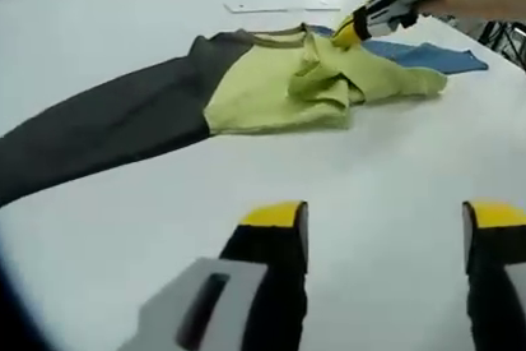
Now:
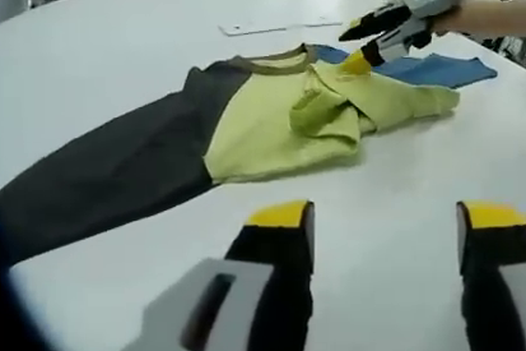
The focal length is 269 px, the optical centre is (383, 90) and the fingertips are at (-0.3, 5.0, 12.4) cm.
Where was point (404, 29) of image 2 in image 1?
[391, 10]
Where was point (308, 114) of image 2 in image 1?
[304, 82]
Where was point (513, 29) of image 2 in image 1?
[495, 14]
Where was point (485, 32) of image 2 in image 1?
[468, 15]
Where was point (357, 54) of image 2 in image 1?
[348, 27]
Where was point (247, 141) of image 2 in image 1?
[245, 100]
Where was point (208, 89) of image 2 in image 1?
[211, 56]
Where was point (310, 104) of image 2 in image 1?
[307, 74]
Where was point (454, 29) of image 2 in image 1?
[439, 13]
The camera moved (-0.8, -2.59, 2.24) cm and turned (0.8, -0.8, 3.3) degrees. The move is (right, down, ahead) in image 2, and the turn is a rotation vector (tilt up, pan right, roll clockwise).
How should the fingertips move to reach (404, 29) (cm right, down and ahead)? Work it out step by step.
In image 1: (391, 10)
Lens distortion: too large to triangulate
Depth by eye ≈ 32.1 cm
Right of the camera ≈ 2.6 cm
Down from the camera ≈ -7.4 cm
Offset = (right, down, depth) − fingertips = (2.6, -7.4, 32.1) − (-0.3, 5.0, 12.4) = (2.9, -12.4, 19.7) cm
If I closed now, would that point be between the fingertips? no
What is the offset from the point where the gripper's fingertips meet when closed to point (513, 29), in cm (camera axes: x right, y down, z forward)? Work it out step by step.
In image 1: (495, 14)
Lens distortion: too large to triangulate
Depth by eye ≈ 28.7 cm
Right of the camera ≈ 15.5 cm
Down from the camera ≈ -7.2 cm
Offset = (right, down, depth) − fingertips = (15.5, -7.2, 28.7) − (-0.3, 5.0, 12.4) = (15.8, -12.2, 16.3) cm
If I closed now, would that point be between the fingertips? no
